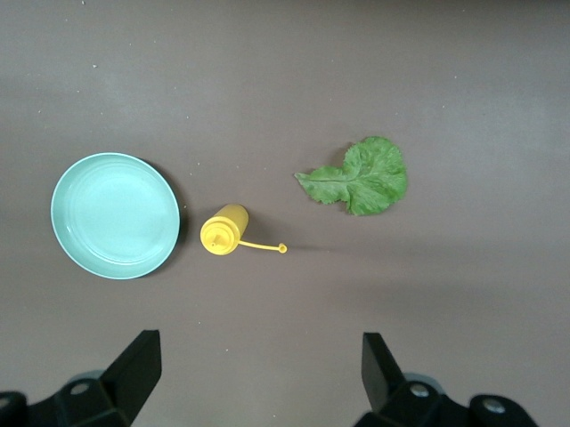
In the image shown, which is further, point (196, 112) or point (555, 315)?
point (555, 315)

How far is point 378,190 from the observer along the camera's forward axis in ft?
1.743

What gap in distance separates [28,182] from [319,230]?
0.469 m

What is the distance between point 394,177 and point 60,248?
550 millimetres

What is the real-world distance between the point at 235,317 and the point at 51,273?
0.315 m

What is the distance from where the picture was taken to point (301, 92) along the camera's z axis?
517 mm

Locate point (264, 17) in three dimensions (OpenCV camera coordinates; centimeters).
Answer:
(-3.3, -28.8, 49.9)

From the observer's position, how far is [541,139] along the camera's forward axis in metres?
0.526

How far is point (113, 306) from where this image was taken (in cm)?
57.7

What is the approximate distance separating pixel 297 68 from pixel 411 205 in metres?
0.275

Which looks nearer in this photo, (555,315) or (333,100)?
(333,100)

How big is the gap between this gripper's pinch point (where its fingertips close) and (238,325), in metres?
0.442

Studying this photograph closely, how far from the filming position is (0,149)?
0.533 m

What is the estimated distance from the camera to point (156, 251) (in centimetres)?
54.7

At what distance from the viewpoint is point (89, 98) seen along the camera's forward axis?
0.519 metres

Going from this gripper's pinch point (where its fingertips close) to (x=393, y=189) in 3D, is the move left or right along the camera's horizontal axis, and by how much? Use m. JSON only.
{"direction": "right", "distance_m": 0.174}

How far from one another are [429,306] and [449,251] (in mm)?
99

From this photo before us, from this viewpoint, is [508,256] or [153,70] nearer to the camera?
[153,70]

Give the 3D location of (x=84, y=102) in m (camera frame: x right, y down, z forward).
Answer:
(-0.309, -0.171, 0.521)

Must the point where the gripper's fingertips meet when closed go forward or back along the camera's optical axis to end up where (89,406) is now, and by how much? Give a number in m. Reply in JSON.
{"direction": "back", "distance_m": 0.067}

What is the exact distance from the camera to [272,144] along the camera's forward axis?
53.0 centimetres

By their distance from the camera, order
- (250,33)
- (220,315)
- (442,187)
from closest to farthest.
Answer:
(250,33) → (442,187) → (220,315)

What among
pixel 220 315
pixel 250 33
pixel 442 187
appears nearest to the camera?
pixel 250 33

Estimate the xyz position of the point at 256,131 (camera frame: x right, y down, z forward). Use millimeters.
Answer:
(-46, -128, 527)

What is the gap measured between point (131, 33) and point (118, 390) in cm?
53.7

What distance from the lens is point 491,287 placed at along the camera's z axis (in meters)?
0.567

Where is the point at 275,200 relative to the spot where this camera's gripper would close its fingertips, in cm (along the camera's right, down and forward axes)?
(-0.7, -8.2, 38.1)
